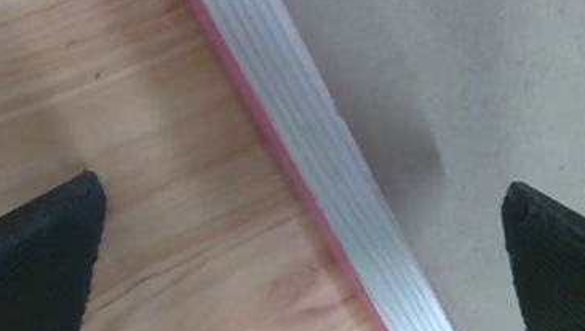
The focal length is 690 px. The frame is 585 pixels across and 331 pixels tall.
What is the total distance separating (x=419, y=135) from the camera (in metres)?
0.166

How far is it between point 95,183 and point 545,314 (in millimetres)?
92

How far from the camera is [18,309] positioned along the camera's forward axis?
110 millimetres

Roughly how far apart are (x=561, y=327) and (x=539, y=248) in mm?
16

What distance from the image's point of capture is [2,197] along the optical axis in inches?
5.65

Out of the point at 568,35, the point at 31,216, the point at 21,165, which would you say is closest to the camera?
the point at 31,216

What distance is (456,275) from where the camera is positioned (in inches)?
7.03

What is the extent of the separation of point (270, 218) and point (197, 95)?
0.034 meters

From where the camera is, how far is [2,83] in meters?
0.136

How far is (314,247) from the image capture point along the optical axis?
0.548ft

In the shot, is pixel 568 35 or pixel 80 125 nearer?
pixel 80 125

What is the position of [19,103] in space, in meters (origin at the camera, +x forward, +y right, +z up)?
(0.138, -0.055, 0.013)

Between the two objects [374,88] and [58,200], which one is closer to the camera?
[58,200]

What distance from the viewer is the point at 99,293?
15.5 centimetres

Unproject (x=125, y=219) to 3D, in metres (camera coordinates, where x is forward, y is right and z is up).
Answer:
(0.152, -0.036, -0.012)

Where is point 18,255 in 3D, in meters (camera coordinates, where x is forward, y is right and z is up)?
(0.109, -0.042, -0.014)

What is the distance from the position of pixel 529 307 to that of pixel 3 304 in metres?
0.092

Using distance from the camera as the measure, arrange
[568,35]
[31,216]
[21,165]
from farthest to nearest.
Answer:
[568,35], [21,165], [31,216]

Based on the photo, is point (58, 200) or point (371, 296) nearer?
point (58, 200)

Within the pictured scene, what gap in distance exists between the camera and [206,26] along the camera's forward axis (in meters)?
0.144

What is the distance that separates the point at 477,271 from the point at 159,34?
10.0 centimetres

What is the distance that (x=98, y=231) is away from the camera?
0.487 feet
